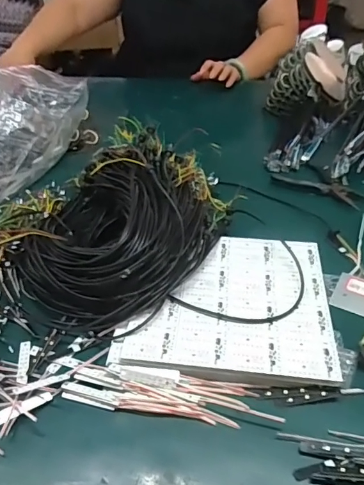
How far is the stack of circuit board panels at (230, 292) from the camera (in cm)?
54.6
